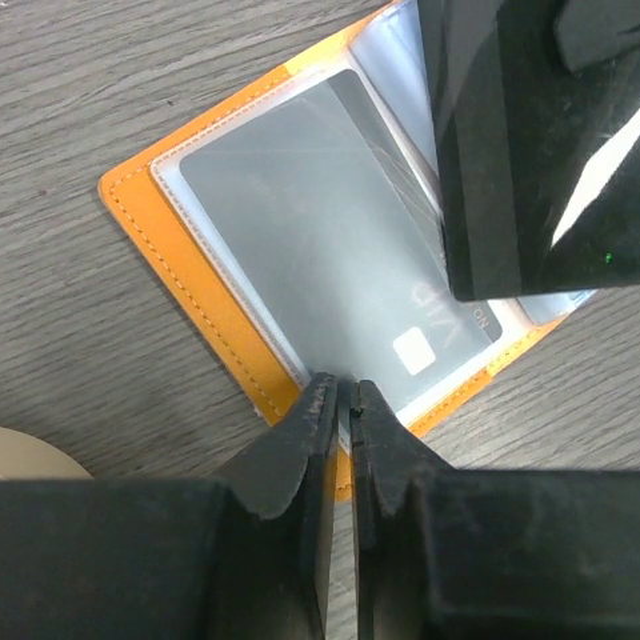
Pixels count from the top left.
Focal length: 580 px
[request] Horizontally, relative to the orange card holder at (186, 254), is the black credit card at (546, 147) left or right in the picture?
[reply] Right
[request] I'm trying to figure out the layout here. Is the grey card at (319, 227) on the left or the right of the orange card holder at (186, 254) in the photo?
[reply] Right
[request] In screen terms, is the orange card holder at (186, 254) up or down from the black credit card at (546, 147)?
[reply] Down
